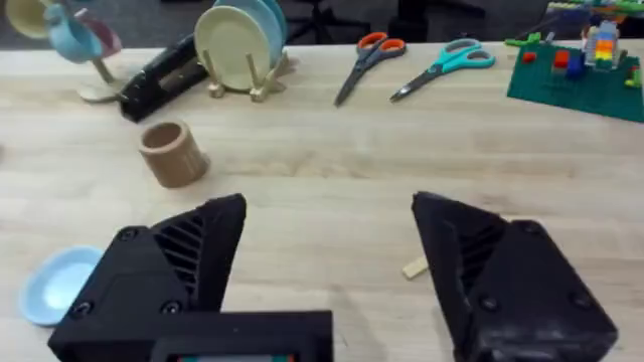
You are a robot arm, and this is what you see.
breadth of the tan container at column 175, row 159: 5.7 cm
